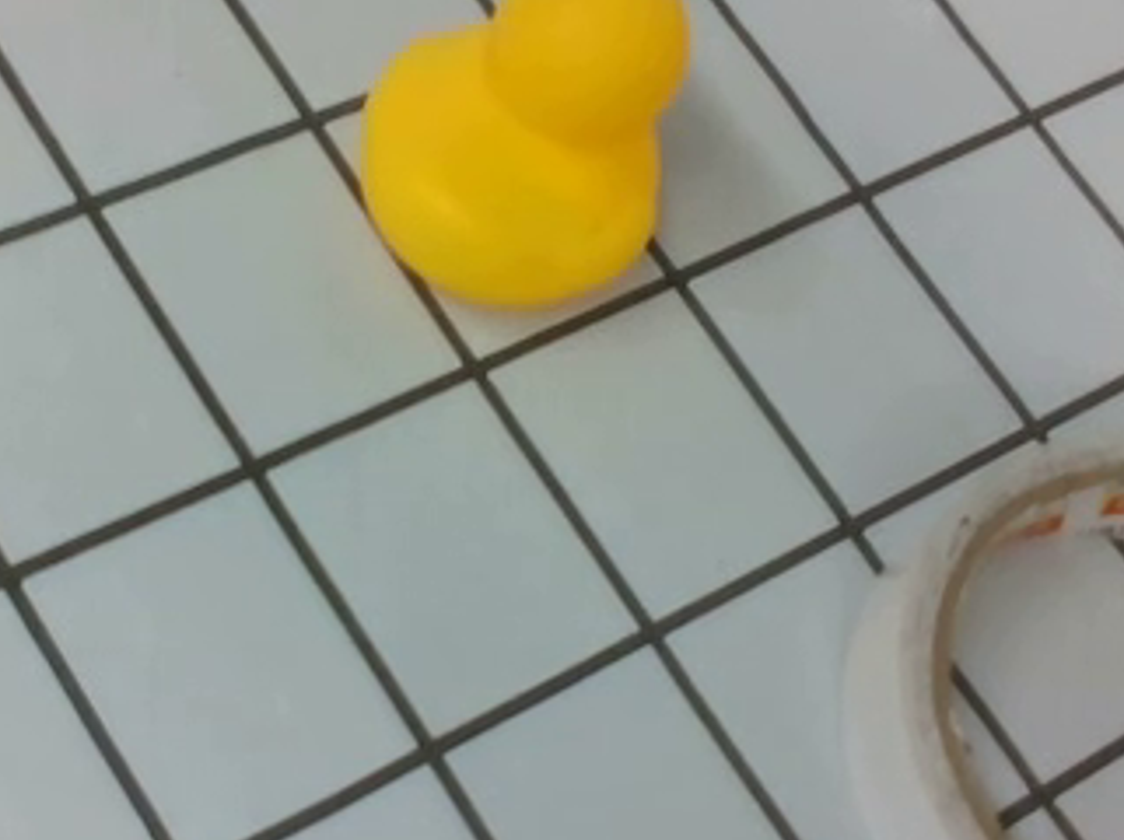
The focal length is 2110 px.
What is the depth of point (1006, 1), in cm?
38.9
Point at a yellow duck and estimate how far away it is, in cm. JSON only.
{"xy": [530, 124], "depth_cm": 30.9}
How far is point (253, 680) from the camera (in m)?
0.293
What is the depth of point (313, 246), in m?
0.325
